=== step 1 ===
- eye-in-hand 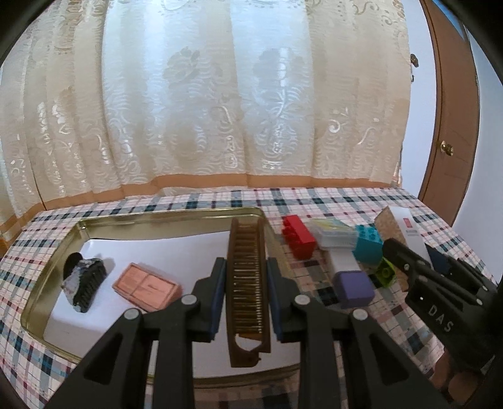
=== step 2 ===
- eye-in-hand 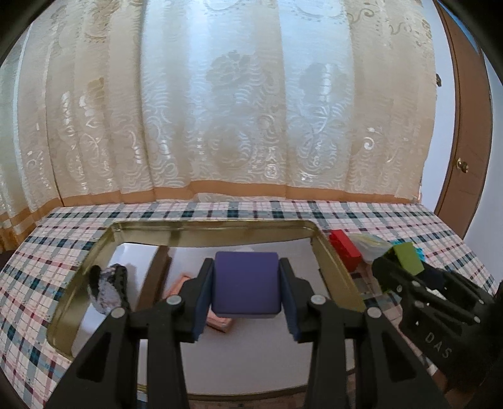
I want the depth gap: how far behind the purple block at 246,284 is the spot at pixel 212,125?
Roughly 9.2 inches
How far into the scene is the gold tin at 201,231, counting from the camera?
Roughly 9.9 inches
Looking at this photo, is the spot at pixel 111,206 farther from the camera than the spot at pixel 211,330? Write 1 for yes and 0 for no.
1
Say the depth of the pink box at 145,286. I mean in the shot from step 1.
Roughly 6.7 inches
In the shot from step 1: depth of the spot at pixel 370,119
Roughly 13.3 inches
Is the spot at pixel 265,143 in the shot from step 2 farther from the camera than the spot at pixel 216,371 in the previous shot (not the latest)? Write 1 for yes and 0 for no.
1
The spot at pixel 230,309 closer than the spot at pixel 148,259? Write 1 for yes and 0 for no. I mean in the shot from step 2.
1
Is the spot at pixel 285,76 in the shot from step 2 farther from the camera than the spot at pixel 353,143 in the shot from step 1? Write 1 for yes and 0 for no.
0
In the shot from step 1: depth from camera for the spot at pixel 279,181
Roughly 16.5 inches
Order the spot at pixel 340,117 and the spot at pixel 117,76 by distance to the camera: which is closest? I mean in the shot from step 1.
The spot at pixel 117,76
